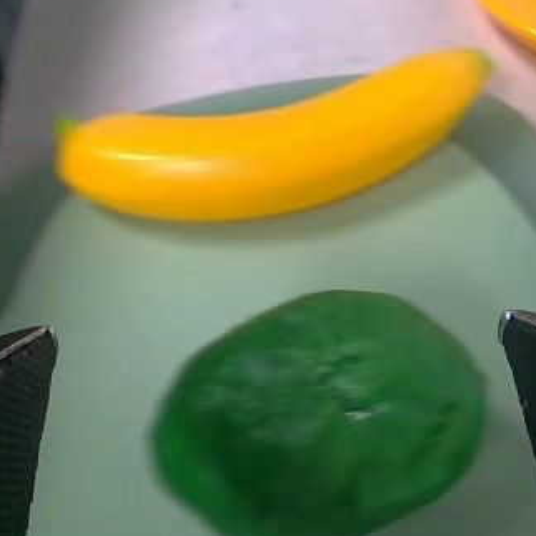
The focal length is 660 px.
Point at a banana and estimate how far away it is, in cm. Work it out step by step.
Location: (293, 157)
Endpoints: (74, 188), (464, 112)
Size in pixels = sqrt((464 - 74)**2 + (188 - 112)**2) = 397 px
Actual size ~ 12.7 cm
Depth = focal length * actual size / size in pixels = 660 * 12.7 / 397 = 21.1 cm
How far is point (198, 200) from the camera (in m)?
0.201
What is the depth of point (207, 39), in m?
0.296
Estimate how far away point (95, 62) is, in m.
0.304
